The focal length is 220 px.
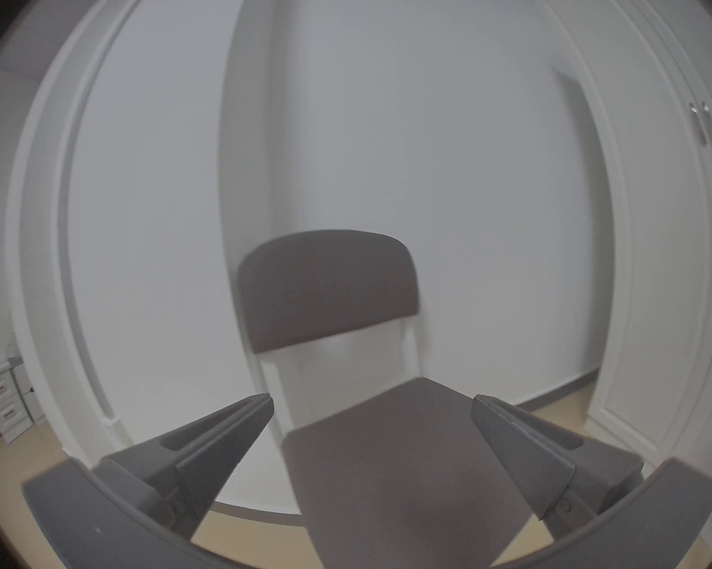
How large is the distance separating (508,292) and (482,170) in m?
0.418

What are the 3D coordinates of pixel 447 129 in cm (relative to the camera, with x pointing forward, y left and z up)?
(57.5, -28.2, 49.7)

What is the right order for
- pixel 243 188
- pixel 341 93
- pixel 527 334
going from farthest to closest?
pixel 527 334 → pixel 341 93 → pixel 243 188

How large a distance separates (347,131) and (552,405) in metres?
1.398

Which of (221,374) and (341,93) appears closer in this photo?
(221,374)

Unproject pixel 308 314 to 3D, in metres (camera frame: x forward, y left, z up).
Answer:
(0.391, 0.086, -0.054)

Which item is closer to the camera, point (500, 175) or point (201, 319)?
point (201, 319)

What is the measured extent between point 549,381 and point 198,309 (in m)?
1.239

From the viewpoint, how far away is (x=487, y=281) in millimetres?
640

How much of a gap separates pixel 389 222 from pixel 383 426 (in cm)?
51.5

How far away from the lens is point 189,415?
384 millimetres

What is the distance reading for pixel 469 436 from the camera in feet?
0.966

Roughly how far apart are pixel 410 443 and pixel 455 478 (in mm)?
98

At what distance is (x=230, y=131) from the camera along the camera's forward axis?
0.354 metres

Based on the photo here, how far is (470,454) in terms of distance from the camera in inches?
10.17

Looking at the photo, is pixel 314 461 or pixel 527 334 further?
pixel 527 334

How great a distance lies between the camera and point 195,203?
327 millimetres

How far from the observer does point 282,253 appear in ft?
1.252

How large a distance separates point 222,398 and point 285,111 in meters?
0.790

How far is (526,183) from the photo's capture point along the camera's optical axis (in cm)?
59.8

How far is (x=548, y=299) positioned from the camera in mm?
647

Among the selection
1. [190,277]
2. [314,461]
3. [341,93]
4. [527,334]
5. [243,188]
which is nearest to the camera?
[314,461]

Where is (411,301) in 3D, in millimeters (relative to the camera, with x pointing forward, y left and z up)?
(503, -132, -40)
